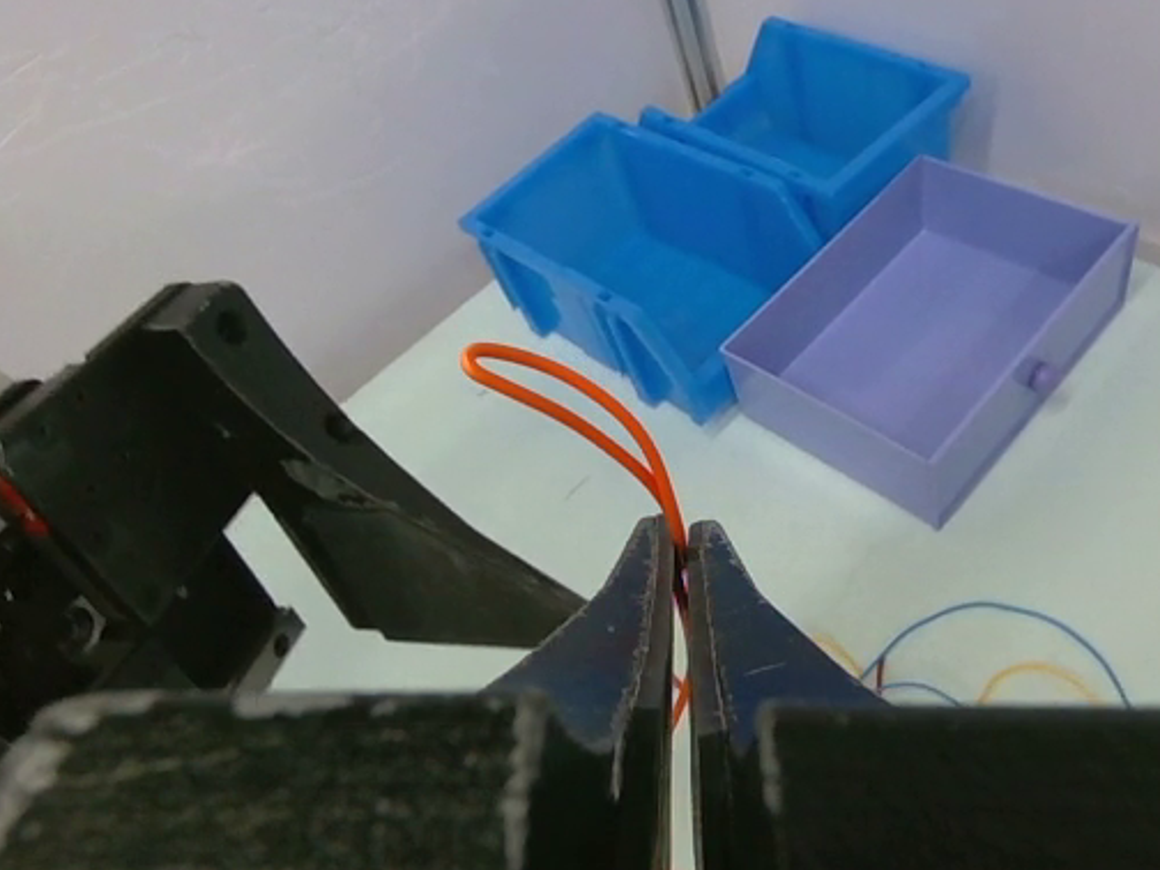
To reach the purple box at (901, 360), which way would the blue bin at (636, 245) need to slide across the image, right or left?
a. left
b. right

b. right

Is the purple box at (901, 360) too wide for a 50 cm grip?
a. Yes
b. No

b. No

